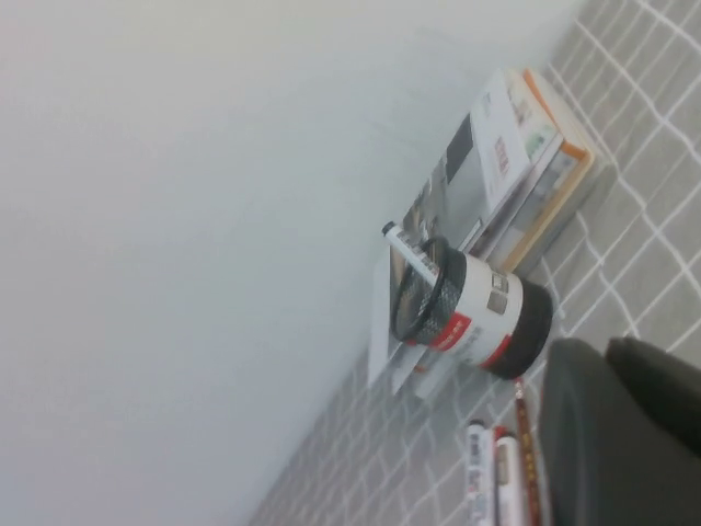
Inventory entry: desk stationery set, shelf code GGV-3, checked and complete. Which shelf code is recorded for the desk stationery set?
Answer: GGV-3
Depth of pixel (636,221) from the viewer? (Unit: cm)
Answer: 46.0 centimeters.
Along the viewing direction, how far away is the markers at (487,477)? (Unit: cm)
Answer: 48.8 centimeters.
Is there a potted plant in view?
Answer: No, there is not.
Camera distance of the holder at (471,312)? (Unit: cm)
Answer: 50.3 centimeters.
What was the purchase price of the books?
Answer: The photo cannot show their price.
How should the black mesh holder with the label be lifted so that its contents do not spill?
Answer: Grip its sides and keep it upright.
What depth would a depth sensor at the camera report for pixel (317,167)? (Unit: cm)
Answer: 81.6 centimeters.
